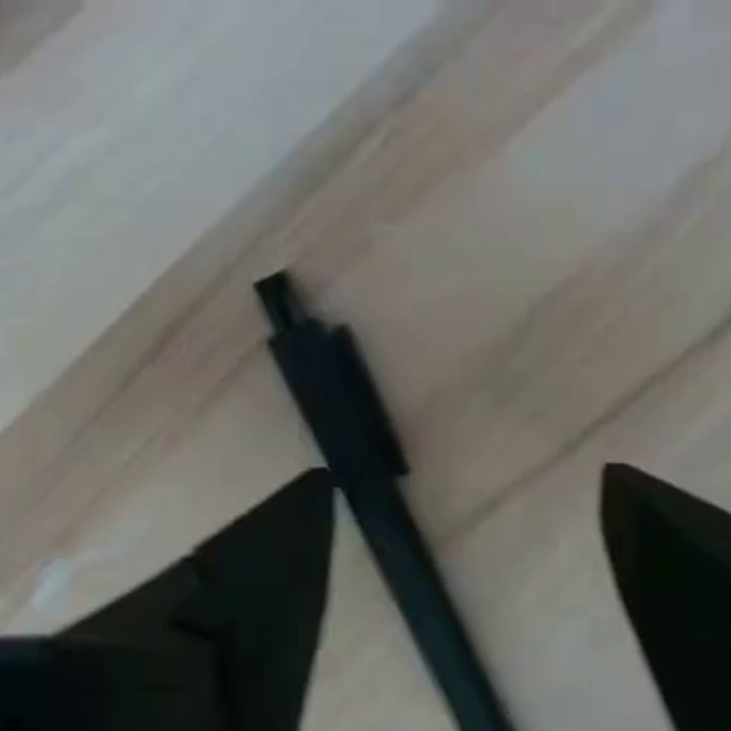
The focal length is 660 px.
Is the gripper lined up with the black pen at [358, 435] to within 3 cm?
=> Yes.
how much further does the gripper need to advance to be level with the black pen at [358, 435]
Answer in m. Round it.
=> About 0.01 m, forward only.
